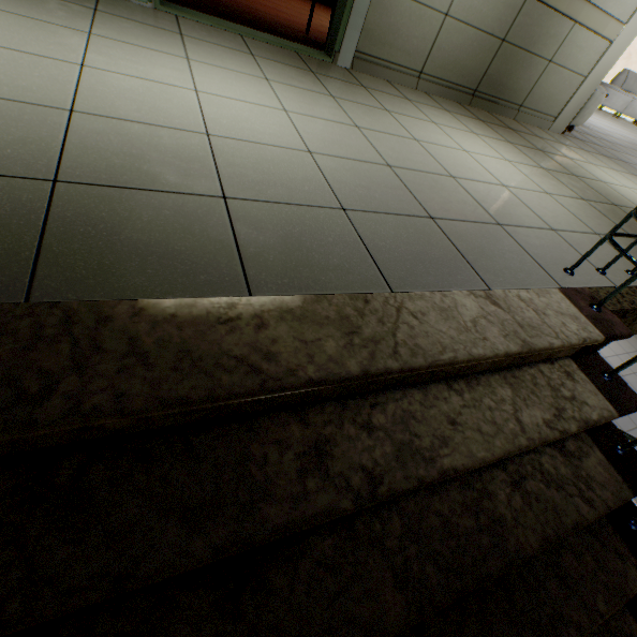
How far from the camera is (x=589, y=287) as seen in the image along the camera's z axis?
171 cm

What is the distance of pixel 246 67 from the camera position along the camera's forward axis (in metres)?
2.36

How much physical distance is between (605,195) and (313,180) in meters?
3.18

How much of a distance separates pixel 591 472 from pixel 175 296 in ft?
5.63

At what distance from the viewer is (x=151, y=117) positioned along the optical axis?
4.91 ft

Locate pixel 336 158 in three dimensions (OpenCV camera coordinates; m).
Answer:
(0.10, -0.85, 1.81)

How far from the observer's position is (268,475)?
859mm

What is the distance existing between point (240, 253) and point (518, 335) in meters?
1.04

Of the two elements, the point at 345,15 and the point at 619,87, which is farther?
the point at 619,87

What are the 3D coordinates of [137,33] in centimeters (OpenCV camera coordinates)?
(-112, -177, 213)

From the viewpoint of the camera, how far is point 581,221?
7.84 ft

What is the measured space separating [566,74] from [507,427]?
5.05 metres

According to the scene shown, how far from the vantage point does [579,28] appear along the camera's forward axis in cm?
368

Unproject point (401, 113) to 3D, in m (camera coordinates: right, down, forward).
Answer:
(0.70, -1.72, 2.83)

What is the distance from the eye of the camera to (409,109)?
2976 millimetres

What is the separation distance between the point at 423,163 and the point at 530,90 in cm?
328

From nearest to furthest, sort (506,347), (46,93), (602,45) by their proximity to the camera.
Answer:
(506,347)
(46,93)
(602,45)

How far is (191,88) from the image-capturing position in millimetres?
1832

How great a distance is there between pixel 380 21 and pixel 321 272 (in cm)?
328

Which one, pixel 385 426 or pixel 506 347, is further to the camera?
pixel 506 347

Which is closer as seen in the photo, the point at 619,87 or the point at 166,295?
the point at 166,295

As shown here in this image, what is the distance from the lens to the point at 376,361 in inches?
38.0

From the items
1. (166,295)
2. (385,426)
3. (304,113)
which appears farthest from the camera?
(304,113)
